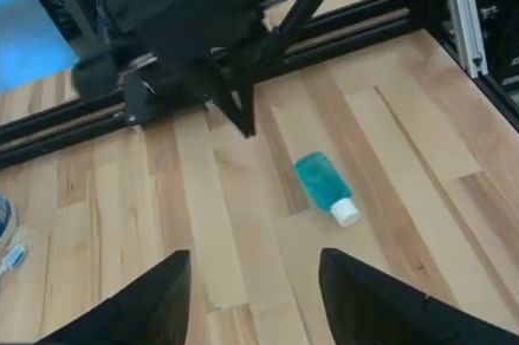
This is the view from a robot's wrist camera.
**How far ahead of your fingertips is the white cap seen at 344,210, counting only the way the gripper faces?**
About 26 centimeters, forward only.

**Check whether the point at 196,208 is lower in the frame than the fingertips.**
No.

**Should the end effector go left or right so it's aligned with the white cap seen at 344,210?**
It's right for the white cap seen at 344,210.

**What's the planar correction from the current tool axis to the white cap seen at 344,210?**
Go 11 centimeters to the right and 9 centimeters down.

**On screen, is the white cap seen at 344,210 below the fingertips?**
No.

